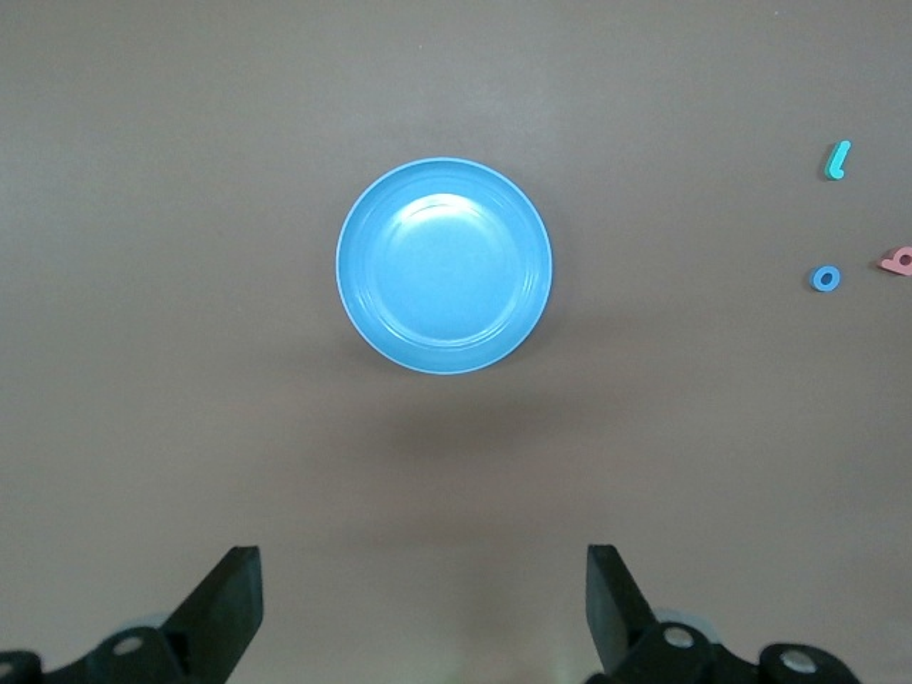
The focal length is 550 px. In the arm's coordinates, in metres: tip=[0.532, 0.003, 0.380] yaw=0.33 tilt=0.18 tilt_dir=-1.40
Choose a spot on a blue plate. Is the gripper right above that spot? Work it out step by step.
Blue plate: at (443, 265)
Going straight down, the gripper lands at: (460, 310)
Offset right in the image ~ -0.014 m
Offset up in the image ~ 0.043 m
Image right, in the arm's axes = (cos(yaw), sin(yaw)) = (cos(0.33), sin(0.33)) = (0.946, 0.324)
Image up, in the arm's axes = (-sin(yaw), cos(yaw)) = (-0.324, 0.946)
Move = offset right * image right + offset up * image up = -0.014 * (0.946, 0.324) + 0.043 * (-0.324, 0.946) = (-0.027, 0.036) m
Goal = tip + move = (0.532, 0.003) + (-0.027, 0.036) = (0.505, 0.039) m
Distance to move = sqrt((-0.027)**2 + 0.036**2) = 0.045 m
Lined up (within 0.02 m)? 0.045 >= 0.02, so no
